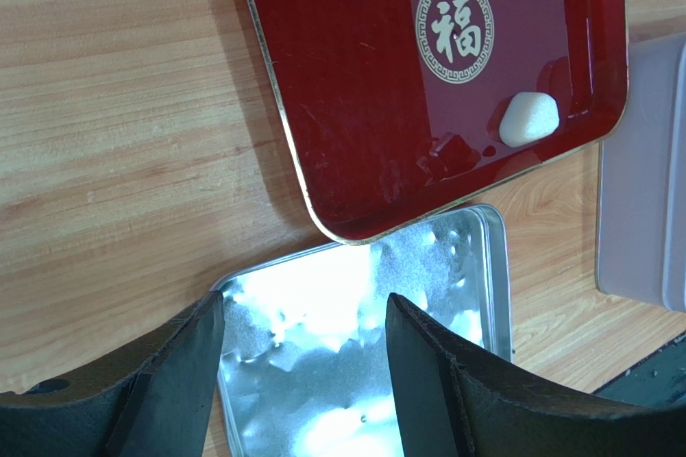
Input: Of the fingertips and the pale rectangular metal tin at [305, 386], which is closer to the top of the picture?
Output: The fingertips are closer to the top edge than the pale rectangular metal tin at [305, 386].
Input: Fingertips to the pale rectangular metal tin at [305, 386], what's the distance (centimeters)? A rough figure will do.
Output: The gap between the jaw tips and the pale rectangular metal tin is about 10 centimeters.
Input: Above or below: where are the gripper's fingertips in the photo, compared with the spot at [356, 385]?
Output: The gripper's fingertips appear above the spot at [356, 385] in the photo.
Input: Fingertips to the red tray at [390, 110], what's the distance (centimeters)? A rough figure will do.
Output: The gap between the jaw tips and the red tray is about 13 centimeters.
